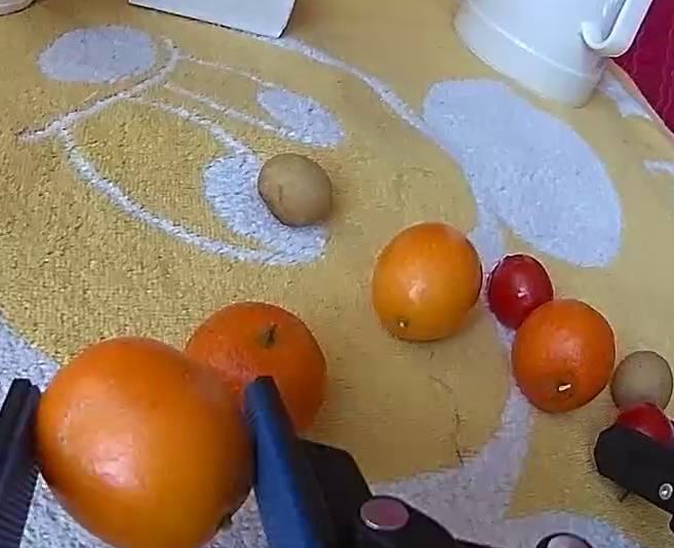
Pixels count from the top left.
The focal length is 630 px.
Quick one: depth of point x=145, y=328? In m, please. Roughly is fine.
0.18 m, roughly.
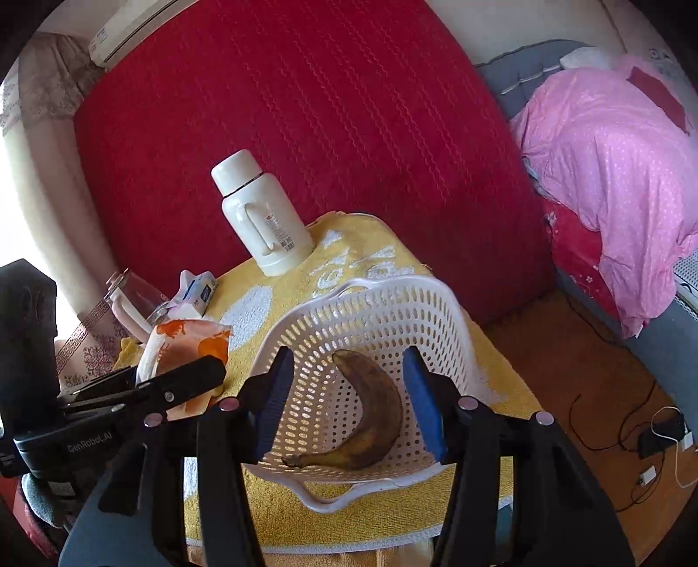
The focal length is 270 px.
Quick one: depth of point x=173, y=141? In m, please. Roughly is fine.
0.78 m, roughly.
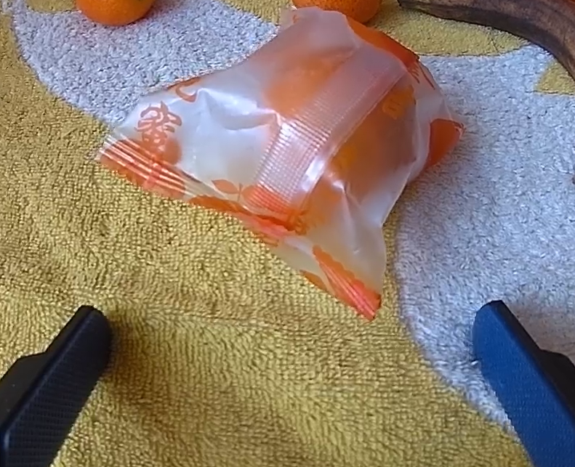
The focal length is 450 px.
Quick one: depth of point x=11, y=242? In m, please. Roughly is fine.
0.13 m, roughly.
